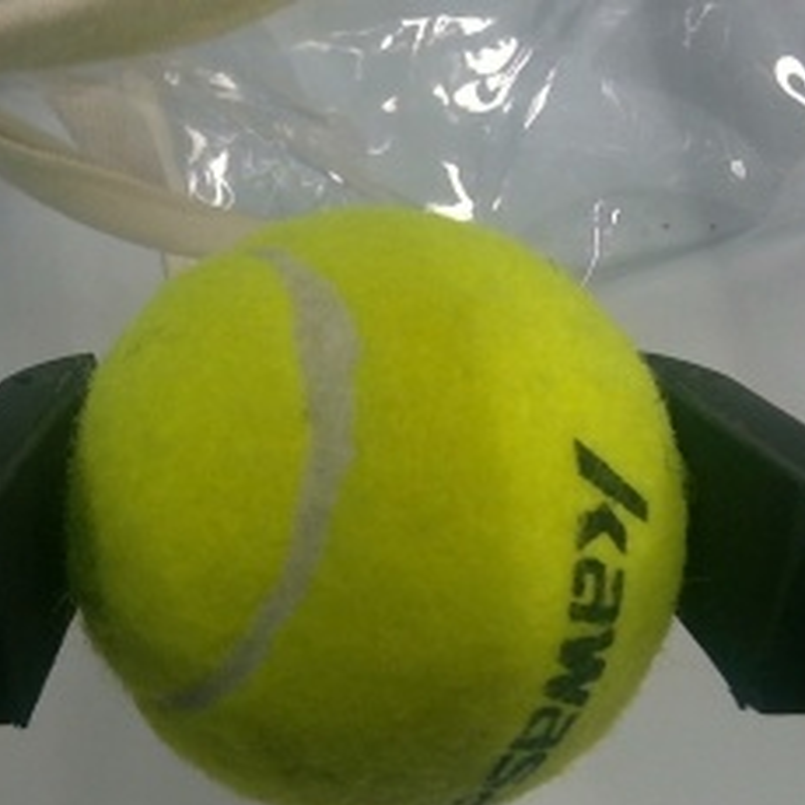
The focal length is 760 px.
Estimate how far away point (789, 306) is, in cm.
23.5
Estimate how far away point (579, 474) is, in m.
0.07
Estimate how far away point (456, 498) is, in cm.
6.5
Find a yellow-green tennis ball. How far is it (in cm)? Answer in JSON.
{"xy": [379, 512], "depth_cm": 6.5}
